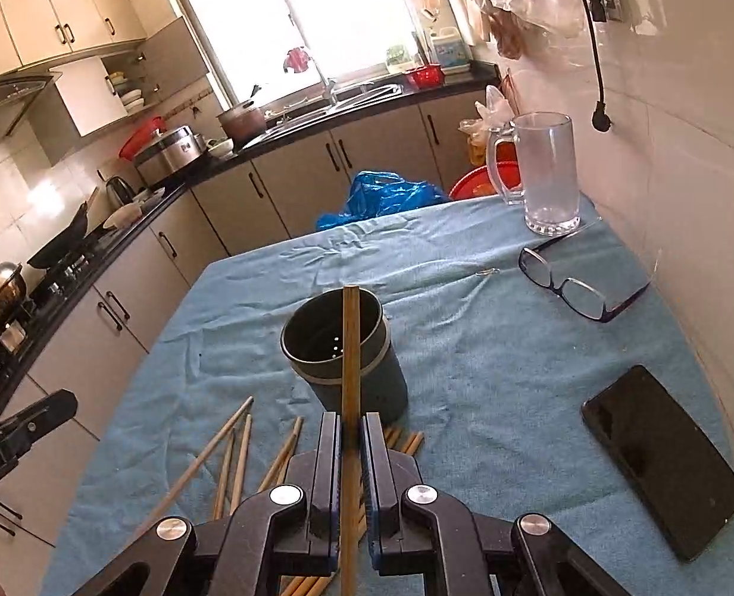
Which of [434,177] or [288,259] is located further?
[434,177]

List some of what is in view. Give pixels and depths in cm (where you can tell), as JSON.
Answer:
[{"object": "glass mug", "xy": [548, 173]}, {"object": "black phone", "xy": [661, 458]}, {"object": "blue cloth", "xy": [500, 333], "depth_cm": 34.2}, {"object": "dark cup", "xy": [381, 387], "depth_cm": 27.7}, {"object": "wooden chopstick", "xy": [350, 333]}]

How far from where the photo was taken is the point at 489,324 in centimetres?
35.6

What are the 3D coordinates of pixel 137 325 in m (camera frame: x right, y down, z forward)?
(-0.821, 0.084, 1.128)

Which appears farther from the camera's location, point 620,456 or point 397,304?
point 397,304

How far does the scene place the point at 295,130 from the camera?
1381 millimetres

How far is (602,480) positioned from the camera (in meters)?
0.199

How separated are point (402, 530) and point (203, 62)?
224.5 cm

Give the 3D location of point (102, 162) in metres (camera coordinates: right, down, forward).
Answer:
(-1.449, -0.798, 1.547)

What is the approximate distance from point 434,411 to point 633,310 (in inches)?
9.20

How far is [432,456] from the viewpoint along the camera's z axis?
0.266 m

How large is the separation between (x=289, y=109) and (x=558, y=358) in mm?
1960

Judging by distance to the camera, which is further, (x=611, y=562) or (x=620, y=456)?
(x=620, y=456)

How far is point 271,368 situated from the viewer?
40.4cm

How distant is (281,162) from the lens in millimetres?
1453

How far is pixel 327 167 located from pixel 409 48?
0.846 metres

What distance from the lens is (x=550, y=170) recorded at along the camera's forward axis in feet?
1.285

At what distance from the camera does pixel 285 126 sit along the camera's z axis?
1.615 m
